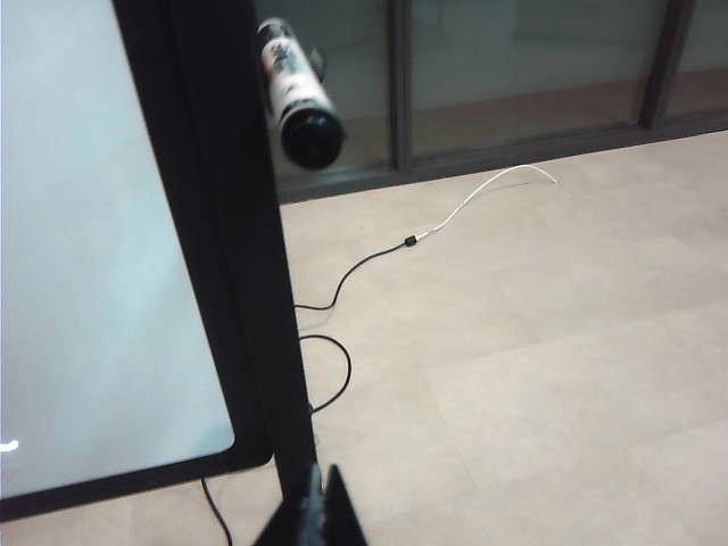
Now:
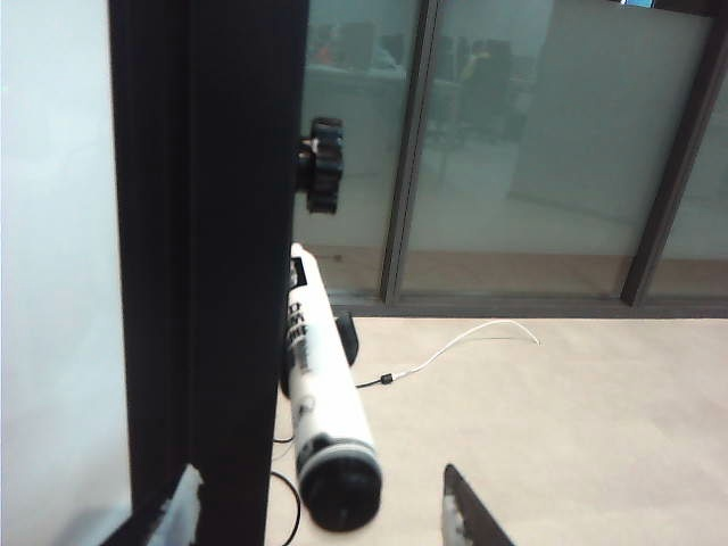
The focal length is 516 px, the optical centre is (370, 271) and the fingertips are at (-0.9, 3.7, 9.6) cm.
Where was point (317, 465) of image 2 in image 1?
[291, 115]
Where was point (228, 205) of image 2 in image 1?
out of view
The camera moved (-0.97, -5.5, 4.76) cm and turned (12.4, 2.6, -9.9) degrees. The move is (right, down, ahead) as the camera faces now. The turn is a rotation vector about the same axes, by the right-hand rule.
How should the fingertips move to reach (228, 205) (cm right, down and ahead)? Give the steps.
Same point in image 1: out of view, so can't triangulate
Depth by eye ~ 10.4 cm
Right of the camera = (x - centre x) * depth / focal length = (228 - 370) * 10.4 / 516 = -2.9 cm
Down from the camera = (y - centre y) * depth / focal length = (205 - 271) * 10.4 / 516 = -1.3 cm
From the fingertips = (right, down, depth) - fingertips = (-2.9, -1.3, 10.4) - (-0.9, 3.7, 9.6) = (-2.0, -5.0, 0.8) cm
Is that point where the fingertips would close? no
